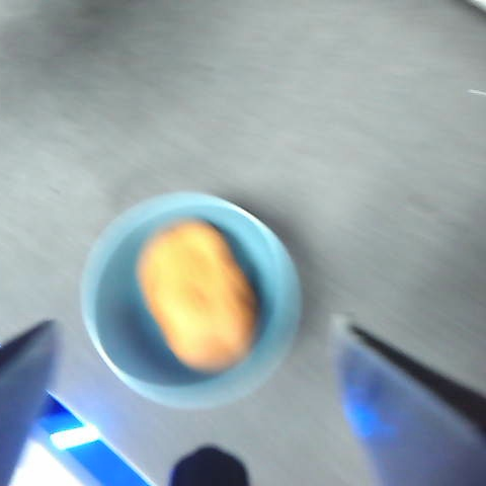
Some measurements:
The distance between the lens and the blue bowl at <127, 336> is 28.4 centimetres.
To reach the blue bowl at <127, 336>, the hand has to go left.
To line the gripper up with the orange-brown potato at <198, 294>, it needs to move 0.2 centimetres to the left.
